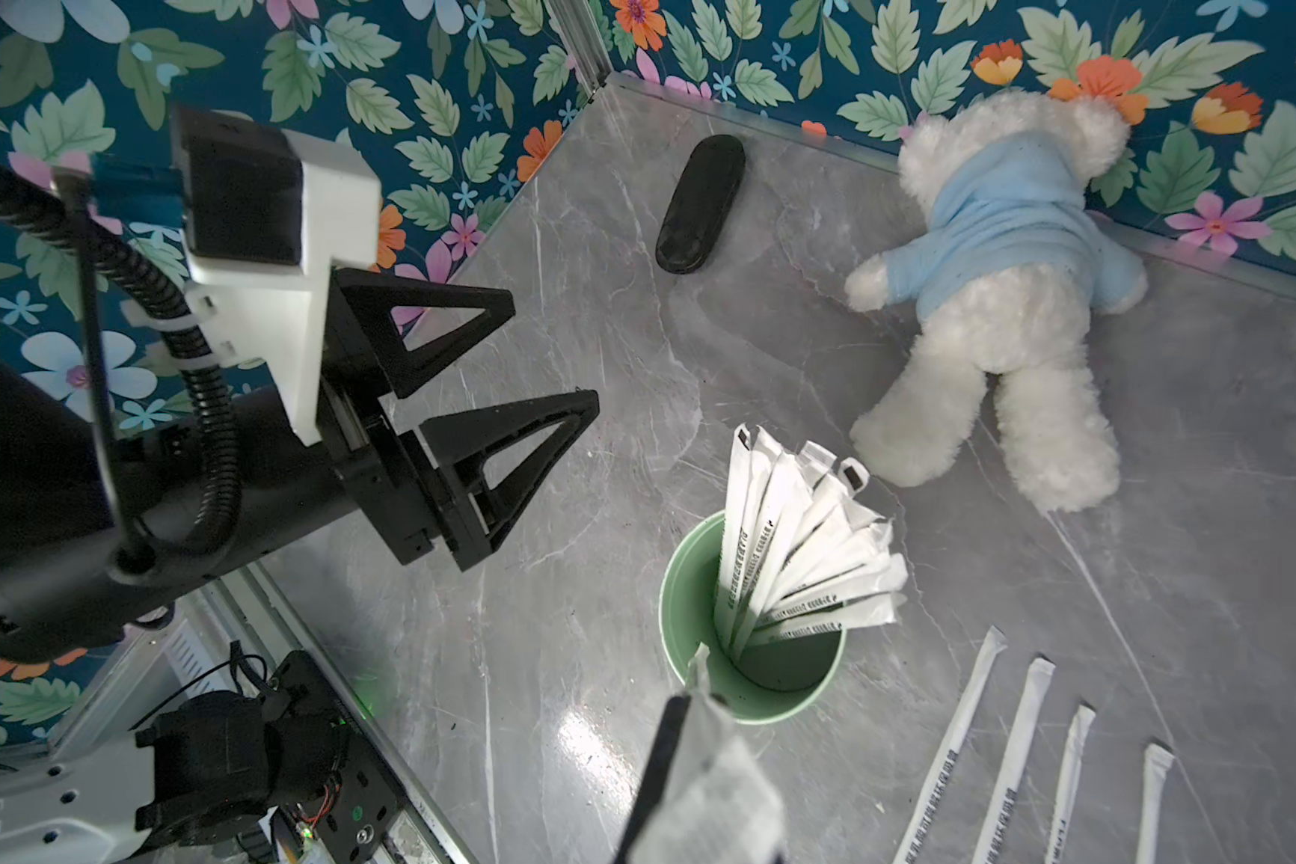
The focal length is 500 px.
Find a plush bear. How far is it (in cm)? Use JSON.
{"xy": [1011, 266], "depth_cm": 33.5}
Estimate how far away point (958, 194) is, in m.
0.372
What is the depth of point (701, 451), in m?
0.474
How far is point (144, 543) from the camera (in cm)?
16.3
